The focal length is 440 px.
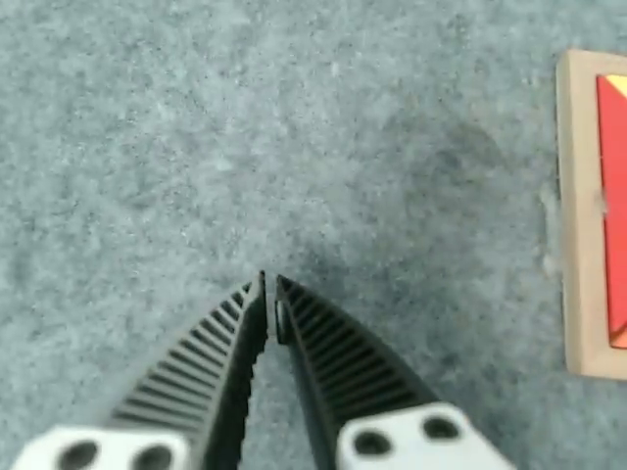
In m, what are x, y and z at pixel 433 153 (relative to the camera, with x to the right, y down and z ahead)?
(0.046, -0.027, 0.156)

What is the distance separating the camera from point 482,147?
15.7 cm

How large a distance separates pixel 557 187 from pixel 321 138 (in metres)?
0.083

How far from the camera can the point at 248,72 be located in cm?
16.0

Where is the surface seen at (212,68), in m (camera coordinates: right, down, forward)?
(-0.032, -0.058, 0.160)

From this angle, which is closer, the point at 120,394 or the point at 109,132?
the point at 120,394

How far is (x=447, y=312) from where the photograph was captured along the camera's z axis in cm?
14.5

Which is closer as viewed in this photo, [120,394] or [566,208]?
[120,394]

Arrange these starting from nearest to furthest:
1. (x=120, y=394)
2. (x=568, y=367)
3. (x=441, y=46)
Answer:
(x=120, y=394), (x=568, y=367), (x=441, y=46)

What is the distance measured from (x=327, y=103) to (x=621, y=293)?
11.4 cm

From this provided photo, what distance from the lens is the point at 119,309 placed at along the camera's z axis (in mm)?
142

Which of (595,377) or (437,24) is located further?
(437,24)

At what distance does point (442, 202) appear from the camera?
153 mm

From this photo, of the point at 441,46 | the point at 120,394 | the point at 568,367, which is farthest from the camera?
the point at 441,46

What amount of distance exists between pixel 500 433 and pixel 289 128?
12.0 cm

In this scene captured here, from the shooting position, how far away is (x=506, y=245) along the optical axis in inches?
5.93

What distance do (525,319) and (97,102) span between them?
0.162m

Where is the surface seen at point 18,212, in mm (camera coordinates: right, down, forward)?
(-94, -6, 148)

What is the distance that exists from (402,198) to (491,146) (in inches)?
1.48

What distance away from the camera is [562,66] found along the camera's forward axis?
0.523 feet

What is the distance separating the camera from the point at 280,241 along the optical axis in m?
0.148

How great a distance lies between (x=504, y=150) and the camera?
158mm

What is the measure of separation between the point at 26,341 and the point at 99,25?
112mm
